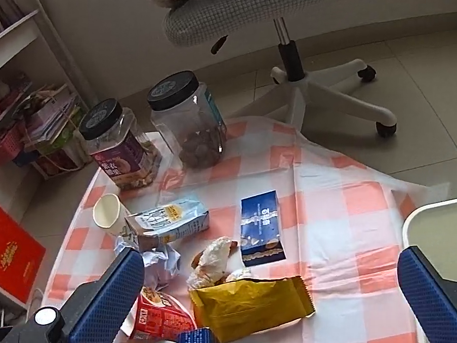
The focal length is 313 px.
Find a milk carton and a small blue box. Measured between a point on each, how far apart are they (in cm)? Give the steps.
Milk carton: pixel (171, 221), depth: about 43.8 cm
Small blue box: pixel (262, 229), depth: about 41.7 cm
Difference across the image: about 13.5 cm
Depth difference = 43.8 - 41.7 = 2.1 cm
Distance = sqrt(difference across the image^2 + depth difference^2) = sqrt(13.5^2 + 2.1^2) = 13.7 cm
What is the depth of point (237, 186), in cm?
51.0
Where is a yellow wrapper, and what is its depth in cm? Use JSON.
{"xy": [252, 307], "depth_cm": 31.6}
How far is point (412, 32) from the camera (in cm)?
123.6
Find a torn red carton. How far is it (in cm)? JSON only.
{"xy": [156, 320], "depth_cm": 30.9}
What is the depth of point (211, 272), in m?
0.374
